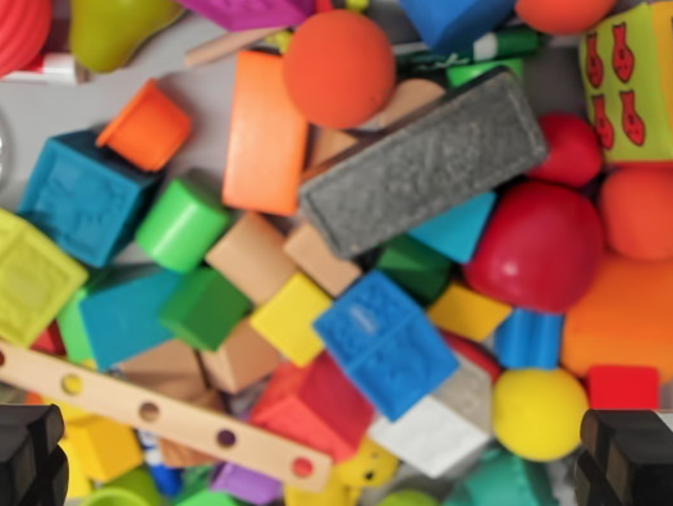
To make the small red cube at pixel (623, 387) bump the white block at pixel (431, 432) by a sideways shove, should the shove go leftward or rightward, as the camera sees it?
(a) rightward
(b) leftward
(b) leftward

To shift the view from the large red ball at pixel (536, 246) toward the orange ball at pixel (339, 69), should the camera pan right or left?
(a) left
(b) right
(a) left

In image coordinates where y increases downward, which object has the smaller y value: the teal toy or the blue block at pixel (380, 342)?
(a) the teal toy
(b) the blue block
(b) the blue block

If a sideways scanning beam hits the red block at pixel (316, 406) after the small red cube at pixel (623, 387), is it travelling toward the left or right?
(a) left
(b) right
(a) left

